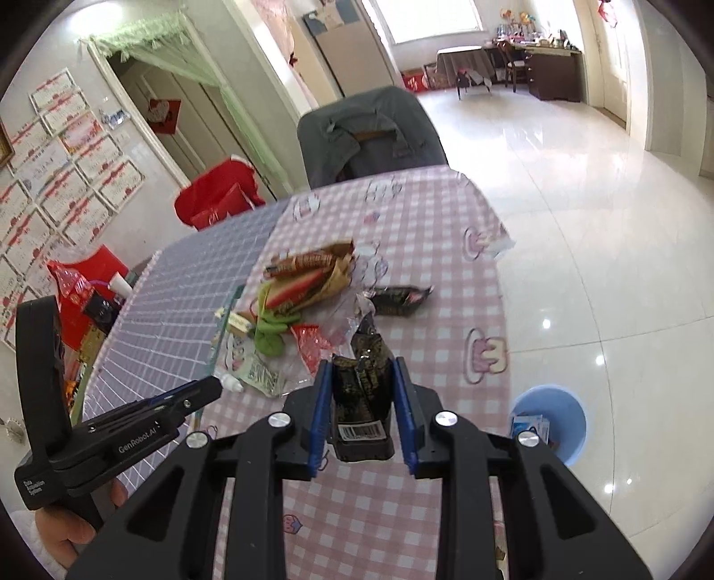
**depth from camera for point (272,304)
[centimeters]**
Around 31.9 centimeters.

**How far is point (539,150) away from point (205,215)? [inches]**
The distance is about 87.1 inches.

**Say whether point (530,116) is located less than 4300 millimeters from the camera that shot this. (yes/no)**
Yes.

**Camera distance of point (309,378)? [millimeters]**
Close to 282 millimeters.

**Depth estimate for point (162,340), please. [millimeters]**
About 449 millimeters.

